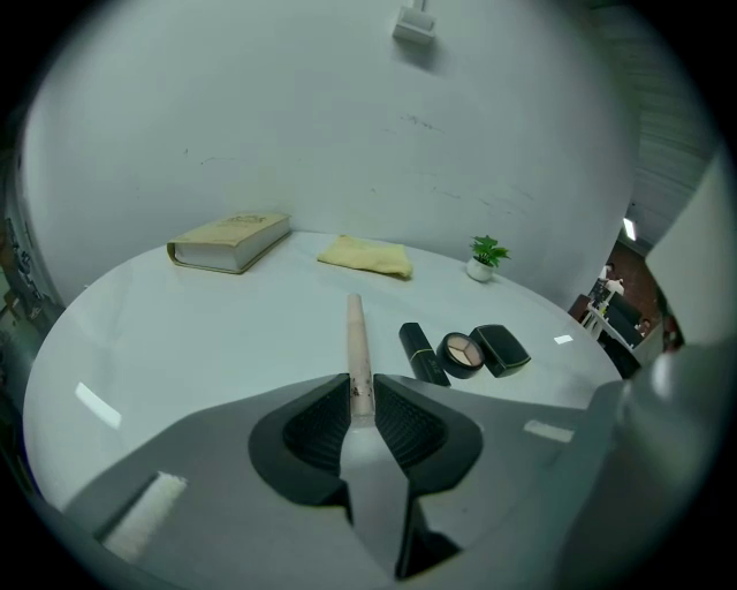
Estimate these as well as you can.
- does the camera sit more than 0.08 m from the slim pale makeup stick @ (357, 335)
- Yes
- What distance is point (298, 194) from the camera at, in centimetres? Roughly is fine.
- 38 cm
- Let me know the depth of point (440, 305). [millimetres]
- 254 mm
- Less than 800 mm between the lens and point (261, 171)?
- Yes
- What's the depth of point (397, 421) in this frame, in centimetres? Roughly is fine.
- 8 cm
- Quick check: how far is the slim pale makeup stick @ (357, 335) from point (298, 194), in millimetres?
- 394 mm
